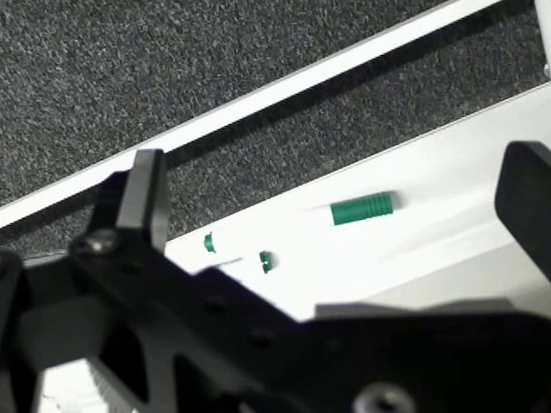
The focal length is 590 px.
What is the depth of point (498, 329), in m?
0.09
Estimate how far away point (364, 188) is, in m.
0.43
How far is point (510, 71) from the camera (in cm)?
113.3
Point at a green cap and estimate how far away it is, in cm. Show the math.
Pixel: (369, 206)
Edge pixels: (332, 214), (393, 201)
Apparent size = √((393 − 332)² + (214 − 201)²) = 62 px
Real size ≈ 4.5 cm
Distance = focal length × real size / apparent size = 590 × 4.5 / 62 = 42.8 cm
